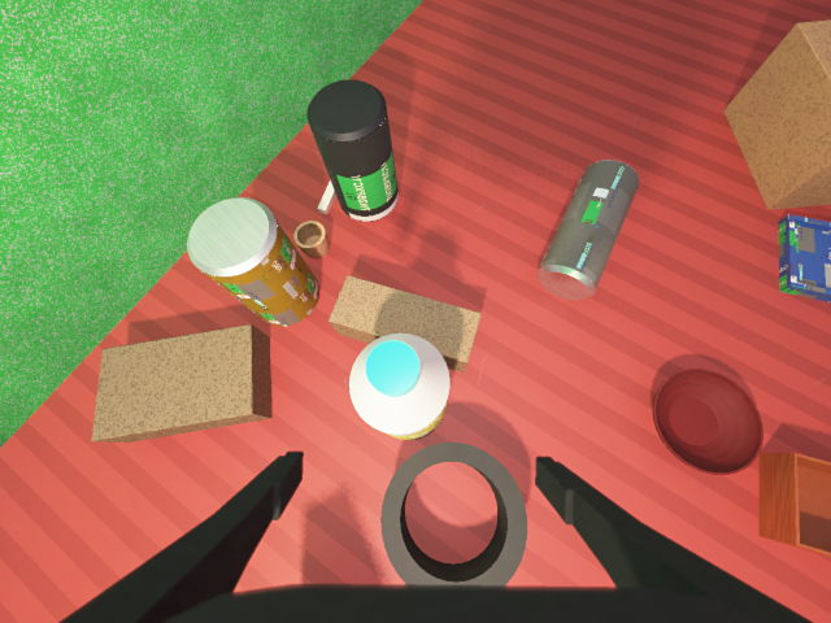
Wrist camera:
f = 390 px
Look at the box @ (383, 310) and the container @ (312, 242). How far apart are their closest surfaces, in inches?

About 2.1 inches

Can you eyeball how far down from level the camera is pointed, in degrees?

About 70°

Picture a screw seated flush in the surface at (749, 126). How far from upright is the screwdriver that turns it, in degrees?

About 90°

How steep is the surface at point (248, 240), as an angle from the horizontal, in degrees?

About 0°

